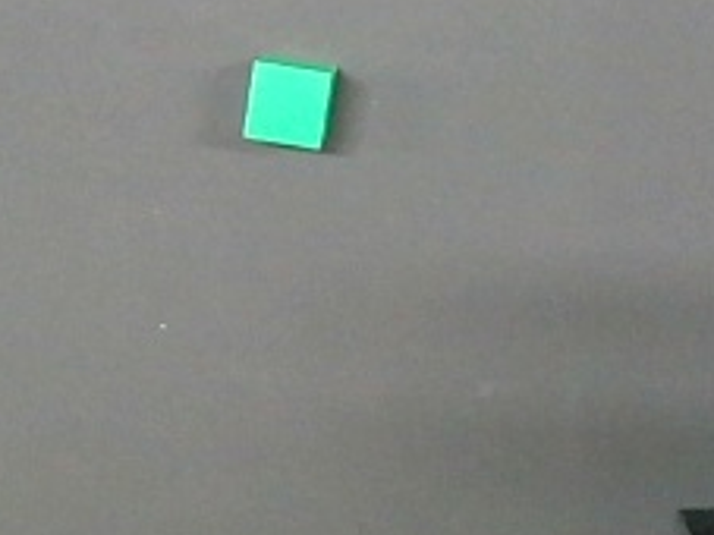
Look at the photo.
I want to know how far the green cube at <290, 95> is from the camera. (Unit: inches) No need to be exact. About 22 inches.
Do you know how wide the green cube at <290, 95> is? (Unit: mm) About 37 millimetres.
